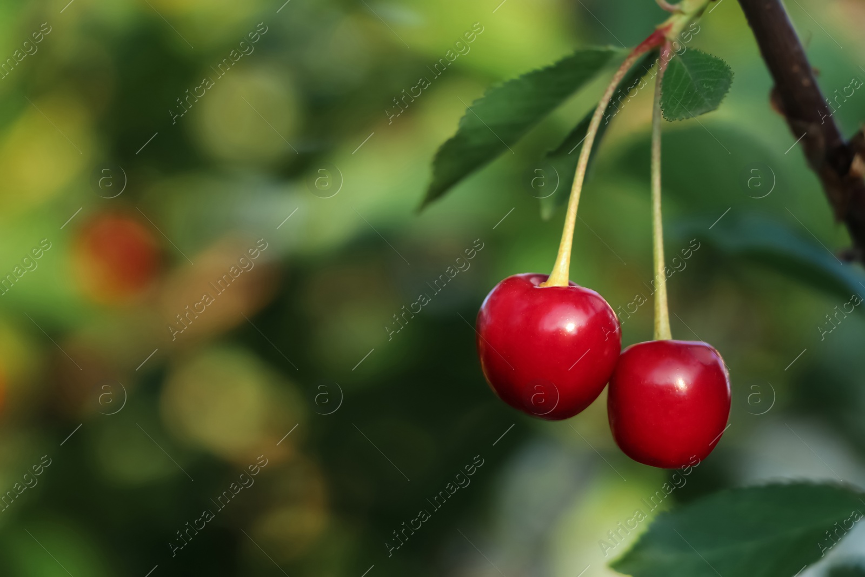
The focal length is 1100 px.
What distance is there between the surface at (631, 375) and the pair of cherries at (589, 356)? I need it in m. 0.010
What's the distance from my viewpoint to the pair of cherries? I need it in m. 0.157
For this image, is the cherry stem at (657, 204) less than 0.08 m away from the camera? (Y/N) N.
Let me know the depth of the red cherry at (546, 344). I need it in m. 0.156
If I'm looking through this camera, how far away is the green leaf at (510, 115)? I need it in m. 0.178
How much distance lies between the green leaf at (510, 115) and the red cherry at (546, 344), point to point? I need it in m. 0.042
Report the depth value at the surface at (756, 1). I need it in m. 0.161
